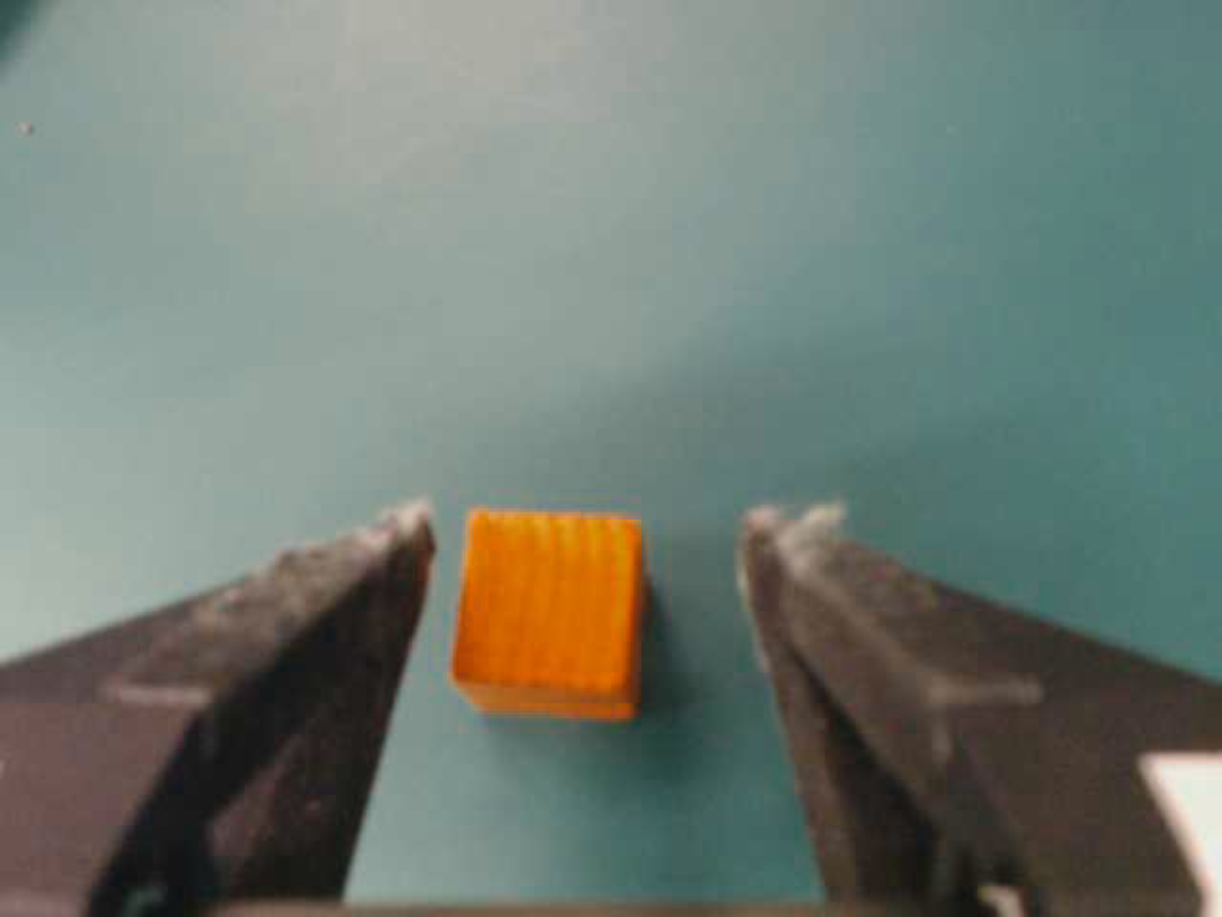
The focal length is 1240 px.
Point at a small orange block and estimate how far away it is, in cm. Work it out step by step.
Position in the image: (554, 581)
Edges: (459, 608), (640, 619)
Span in the image = sqrt((640 - 459)^2 + (619 - 608)^2) = 181 px
Actual span: about 2.1 cm
Distance = focal length * actual span / span in the image = 1240 * 2.1 / 181 = 14.4 cm
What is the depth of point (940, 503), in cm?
17.4
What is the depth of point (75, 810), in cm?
7.9
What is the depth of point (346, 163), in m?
0.197
